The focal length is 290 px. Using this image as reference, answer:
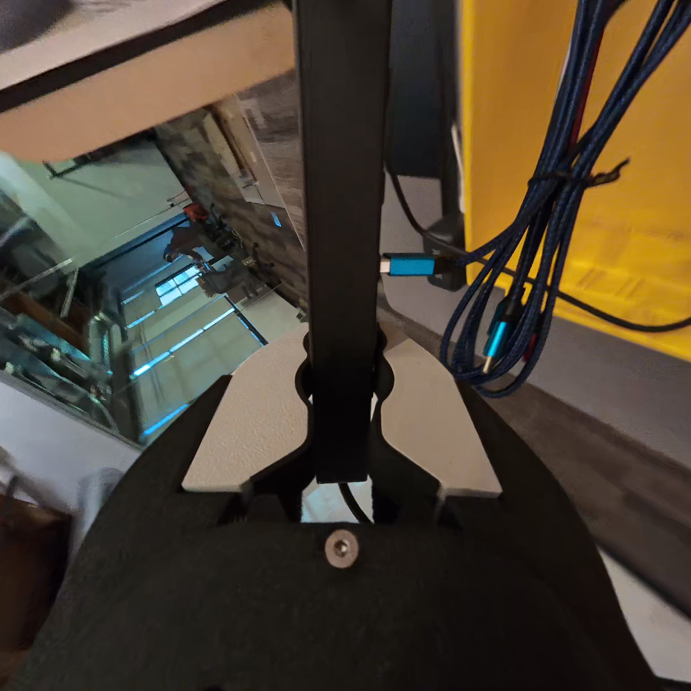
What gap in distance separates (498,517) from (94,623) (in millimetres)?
69

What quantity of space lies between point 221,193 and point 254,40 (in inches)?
185.33

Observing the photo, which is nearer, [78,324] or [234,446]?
[234,446]

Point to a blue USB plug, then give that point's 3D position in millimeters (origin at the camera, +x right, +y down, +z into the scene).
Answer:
(409, 264), at (23, -29, 103)

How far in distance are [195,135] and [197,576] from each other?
4528 mm

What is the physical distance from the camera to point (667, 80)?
6.85 inches

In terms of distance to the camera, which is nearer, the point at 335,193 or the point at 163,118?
the point at 335,193

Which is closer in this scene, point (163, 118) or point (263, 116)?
point (163, 118)

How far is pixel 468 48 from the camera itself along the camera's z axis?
0.155 metres

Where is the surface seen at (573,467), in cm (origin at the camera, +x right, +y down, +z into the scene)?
(129.4, 69.0, 164.3)

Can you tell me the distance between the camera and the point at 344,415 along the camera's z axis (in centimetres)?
10.8

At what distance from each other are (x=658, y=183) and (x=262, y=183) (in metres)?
3.016

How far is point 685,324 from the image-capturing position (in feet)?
0.557

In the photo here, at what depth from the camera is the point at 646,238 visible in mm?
221

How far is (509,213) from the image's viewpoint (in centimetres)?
23.8

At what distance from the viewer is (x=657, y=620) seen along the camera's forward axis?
1603 millimetres

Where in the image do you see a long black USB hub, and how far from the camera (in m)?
[342,187], 0.077 m

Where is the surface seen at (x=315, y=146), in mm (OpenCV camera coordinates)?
(-8, -50, 72)

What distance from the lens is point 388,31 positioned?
0.225 feet

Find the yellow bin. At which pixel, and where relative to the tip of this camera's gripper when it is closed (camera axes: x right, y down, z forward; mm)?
(633, 158), offset (204, -123, 60)
